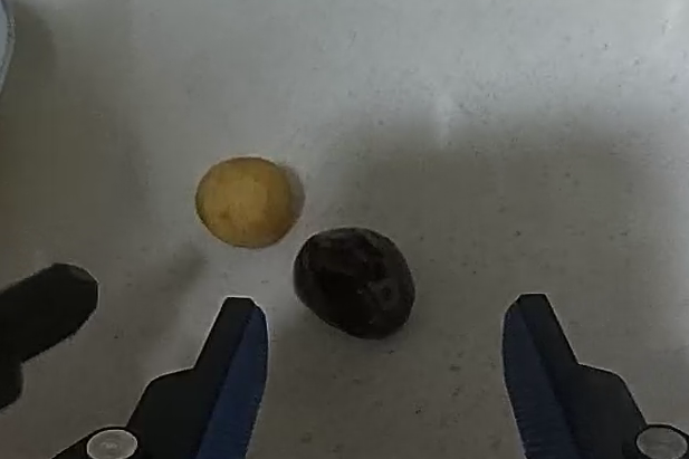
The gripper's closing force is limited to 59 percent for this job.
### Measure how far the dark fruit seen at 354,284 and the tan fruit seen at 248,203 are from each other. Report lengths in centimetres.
4.0 cm.

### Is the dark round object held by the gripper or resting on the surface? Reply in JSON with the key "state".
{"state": "resting on the surface"}

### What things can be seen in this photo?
A yellowish round object, a dark round object, a pale surface and the black and blue gripper fingers are in view.

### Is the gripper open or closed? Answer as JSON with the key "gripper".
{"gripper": "open"}

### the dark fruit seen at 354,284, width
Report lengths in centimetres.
3.0 cm.

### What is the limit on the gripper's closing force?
The gripper's closing force is limited to 59 percent.

